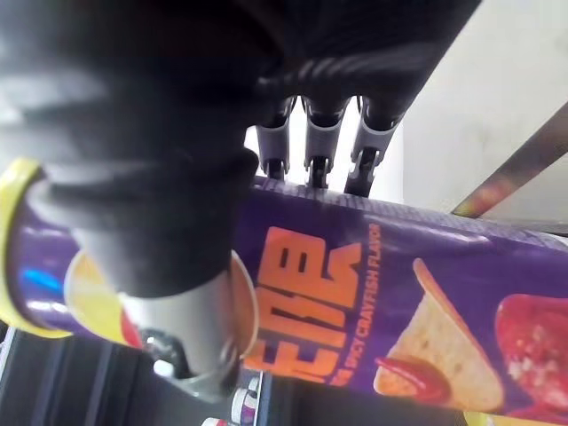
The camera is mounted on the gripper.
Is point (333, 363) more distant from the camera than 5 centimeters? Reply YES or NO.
YES
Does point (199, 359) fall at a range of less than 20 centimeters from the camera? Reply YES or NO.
YES
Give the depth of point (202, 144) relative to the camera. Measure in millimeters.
About 47 millimeters
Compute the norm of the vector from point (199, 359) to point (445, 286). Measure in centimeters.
About 8.4 centimeters
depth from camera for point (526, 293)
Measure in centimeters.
About 9.3 centimeters
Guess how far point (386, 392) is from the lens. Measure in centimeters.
About 9.7 centimeters
